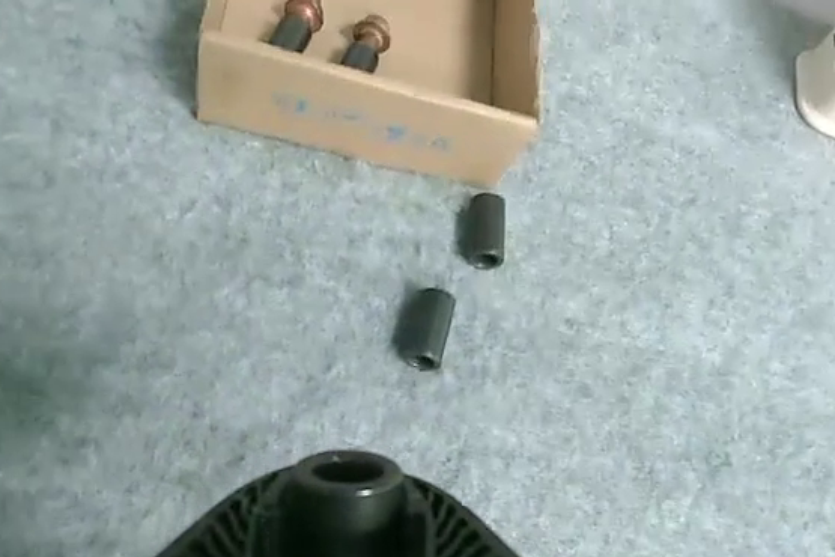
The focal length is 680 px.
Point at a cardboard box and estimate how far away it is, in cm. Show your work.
Position in the image: (366, 128)
Edges: (196, 94), (540, 94)
Size in the image = 540 - 196 = 344 px
Real size: about 15.7 cm
Depth = focal length * real size / size in the image = 680 * 15.7 / 344 = 31.0 cm
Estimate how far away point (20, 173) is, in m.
0.287
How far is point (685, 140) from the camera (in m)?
0.402
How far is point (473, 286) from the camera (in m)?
0.327
